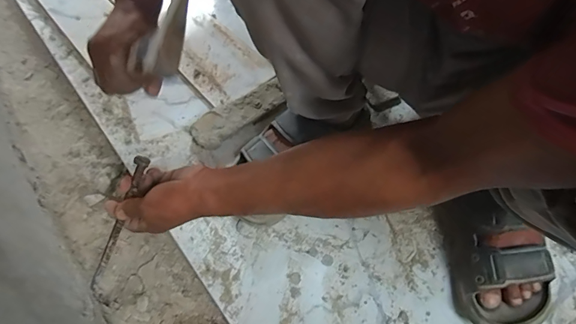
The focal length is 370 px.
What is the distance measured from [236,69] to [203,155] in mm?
170

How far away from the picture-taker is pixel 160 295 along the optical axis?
49.2 centimetres

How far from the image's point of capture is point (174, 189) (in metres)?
0.39

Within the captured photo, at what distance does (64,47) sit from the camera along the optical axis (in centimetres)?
65.9

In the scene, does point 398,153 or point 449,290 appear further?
point 449,290

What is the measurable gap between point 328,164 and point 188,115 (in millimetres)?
348

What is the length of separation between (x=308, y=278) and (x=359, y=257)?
0.239 feet

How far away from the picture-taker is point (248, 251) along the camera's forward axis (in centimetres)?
48.5

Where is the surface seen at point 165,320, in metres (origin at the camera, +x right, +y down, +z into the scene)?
(-0.158, 0.204, 0.473)

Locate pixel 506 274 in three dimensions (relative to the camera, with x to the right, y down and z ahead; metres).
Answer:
(0.253, 0.131, 0.427)

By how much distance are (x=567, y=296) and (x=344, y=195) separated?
1.261 feet

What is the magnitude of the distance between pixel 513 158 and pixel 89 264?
19.96 inches

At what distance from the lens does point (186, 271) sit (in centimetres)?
50.5

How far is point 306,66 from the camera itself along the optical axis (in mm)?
334

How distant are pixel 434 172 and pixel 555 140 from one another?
8.4 cm

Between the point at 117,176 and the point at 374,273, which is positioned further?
the point at 117,176

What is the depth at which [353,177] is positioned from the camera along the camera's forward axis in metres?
0.30

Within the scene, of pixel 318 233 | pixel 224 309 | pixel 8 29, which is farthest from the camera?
pixel 8 29

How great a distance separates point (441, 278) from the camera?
0.48 meters

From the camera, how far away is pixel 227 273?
469mm

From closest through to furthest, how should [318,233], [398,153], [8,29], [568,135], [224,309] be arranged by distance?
[568,135]
[398,153]
[224,309]
[318,233]
[8,29]

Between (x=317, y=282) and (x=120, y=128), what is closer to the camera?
(x=317, y=282)

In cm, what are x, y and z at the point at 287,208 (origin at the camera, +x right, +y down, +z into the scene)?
(0.0, 4.3, 34.0)
